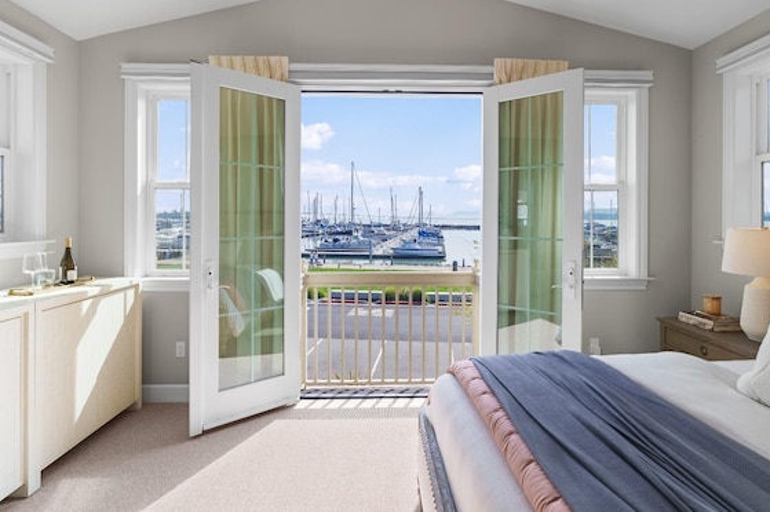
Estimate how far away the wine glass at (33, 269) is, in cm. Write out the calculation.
Edges: (35, 252), (35, 286)
True size ≈ 19.3 cm
Apparent size = 286 - 252 = 34 px
Focal length ≈ 470 px
Distance from the camera = focal length · true size / apparent size = 470 · 19.3 / 34 = 266.8 cm
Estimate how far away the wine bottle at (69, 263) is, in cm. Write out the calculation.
Edges: (67, 237), (68, 284)
True size ≈ 28.8 cm
Apparent size = √((68 - 67)² + (284 - 237)²) = 47 px
Distance from the camera = focal length · true size / apparent size = 470 · 28.8 / 47 = 288.0 cm
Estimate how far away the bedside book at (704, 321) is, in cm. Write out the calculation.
Edges: (676, 316), (740, 327)
True size ≈ 38.3 cm
Apparent size = √((740 - 676)² + (327 - 316)²) = 65 px
Distance from the camera = focal length · true size / apparent size = 470 · 38.3 / 65 = 276.9 cm
